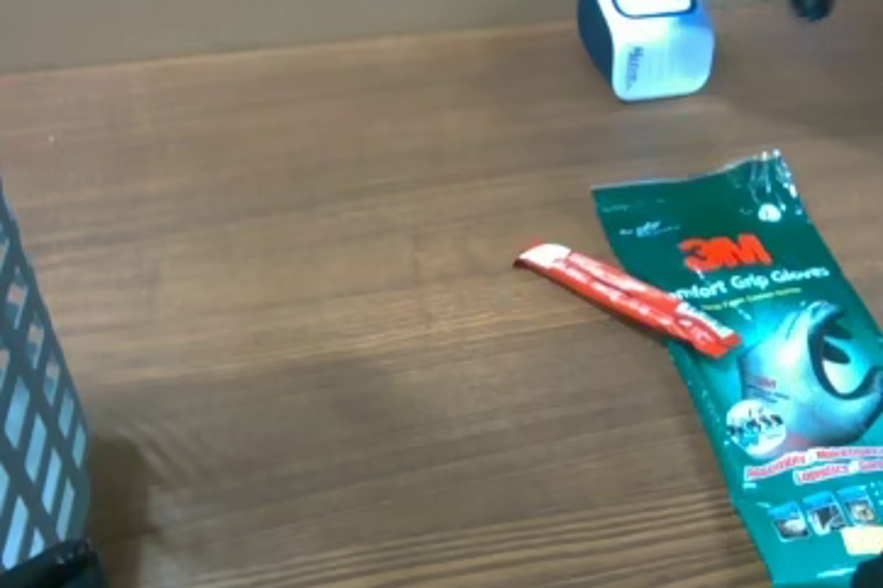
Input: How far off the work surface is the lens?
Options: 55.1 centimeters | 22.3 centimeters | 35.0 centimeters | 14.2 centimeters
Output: 35.0 centimeters
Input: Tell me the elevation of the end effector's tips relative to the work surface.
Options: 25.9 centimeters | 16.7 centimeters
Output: 25.9 centimeters
